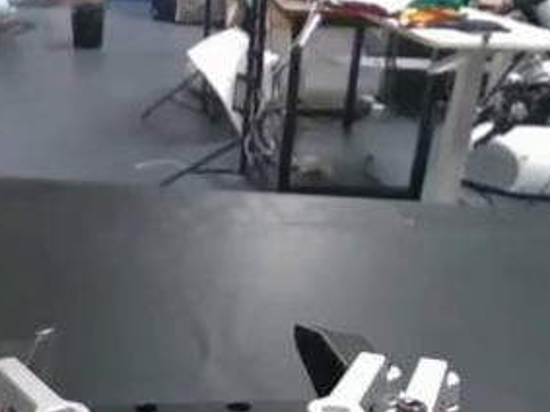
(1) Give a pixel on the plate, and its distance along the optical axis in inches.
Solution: No plate in view, so I can't say.
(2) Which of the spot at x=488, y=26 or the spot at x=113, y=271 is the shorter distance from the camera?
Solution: The spot at x=113, y=271, it seems.
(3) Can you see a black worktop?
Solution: Yes.
